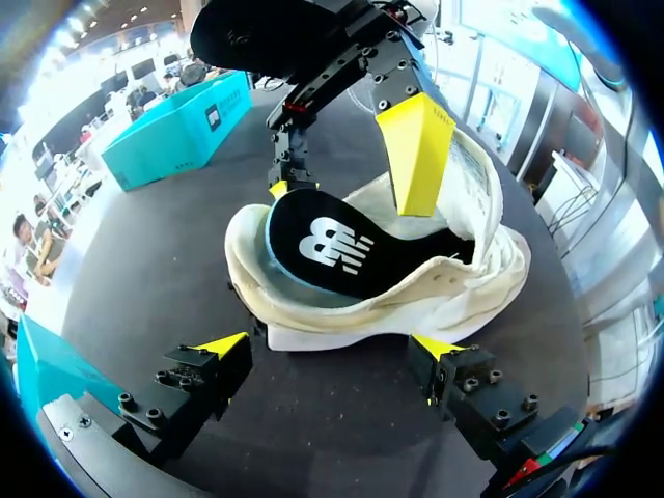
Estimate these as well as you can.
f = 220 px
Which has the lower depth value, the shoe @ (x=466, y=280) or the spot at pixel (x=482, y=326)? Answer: The nearer one is the shoe @ (x=466, y=280).
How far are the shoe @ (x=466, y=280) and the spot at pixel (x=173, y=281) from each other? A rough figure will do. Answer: They're about 30 centimeters apart.
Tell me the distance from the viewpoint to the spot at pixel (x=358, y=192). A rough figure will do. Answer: Looks like 15 centimeters.
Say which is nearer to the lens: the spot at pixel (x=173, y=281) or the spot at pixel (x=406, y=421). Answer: The closer one is the spot at pixel (x=406, y=421).
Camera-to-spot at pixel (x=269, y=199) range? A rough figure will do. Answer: Depth: 29 centimeters.
